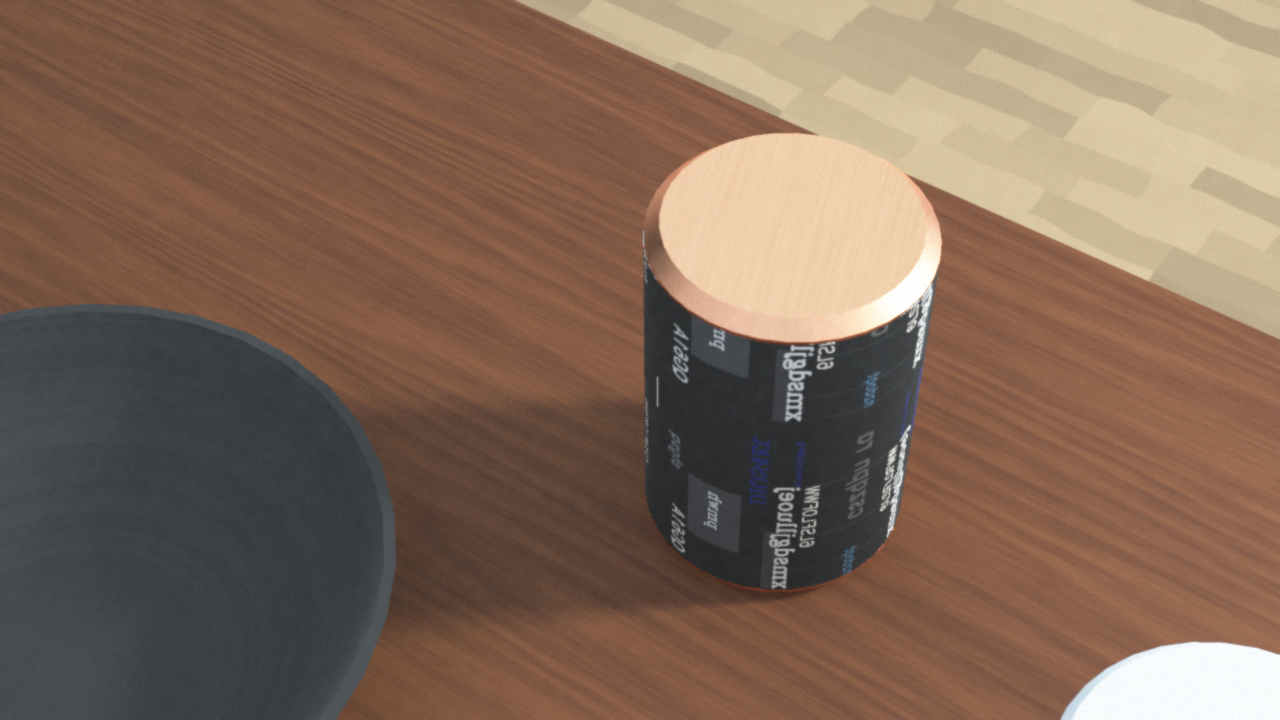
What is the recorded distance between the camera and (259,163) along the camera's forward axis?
63.2cm

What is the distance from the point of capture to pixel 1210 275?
163.6cm

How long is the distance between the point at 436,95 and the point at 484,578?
0.698ft

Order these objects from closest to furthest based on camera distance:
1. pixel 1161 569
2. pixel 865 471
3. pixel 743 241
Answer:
1. pixel 743 241
2. pixel 865 471
3. pixel 1161 569

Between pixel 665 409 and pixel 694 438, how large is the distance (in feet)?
0.037

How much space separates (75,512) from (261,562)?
6.0 centimetres

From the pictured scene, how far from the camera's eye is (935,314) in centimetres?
58.1

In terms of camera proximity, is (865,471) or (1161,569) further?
(1161,569)

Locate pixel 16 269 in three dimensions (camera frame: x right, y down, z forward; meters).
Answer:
(-0.204, -0.030, 0.598)

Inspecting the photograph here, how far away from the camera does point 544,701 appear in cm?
48.7

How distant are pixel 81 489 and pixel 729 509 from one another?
0.188 m

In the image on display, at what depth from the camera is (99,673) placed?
19.27 inches

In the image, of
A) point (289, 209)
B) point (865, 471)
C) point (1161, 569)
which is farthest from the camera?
point (289, 209)

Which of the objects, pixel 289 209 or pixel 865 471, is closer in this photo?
pixel 865 471

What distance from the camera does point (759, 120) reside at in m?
0.645

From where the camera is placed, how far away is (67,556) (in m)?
0.515

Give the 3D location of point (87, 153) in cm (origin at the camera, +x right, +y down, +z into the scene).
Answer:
(-19.2, -7.2, 63.6)

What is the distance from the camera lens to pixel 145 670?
49.0 centimetres

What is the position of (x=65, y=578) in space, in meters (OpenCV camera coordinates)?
(-0.160, 0.061, 0.510)

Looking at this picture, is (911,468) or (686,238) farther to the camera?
(911,468)

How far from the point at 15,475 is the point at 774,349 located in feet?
0.759

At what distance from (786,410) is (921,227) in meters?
0.056

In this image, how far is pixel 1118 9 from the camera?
189.6 cm
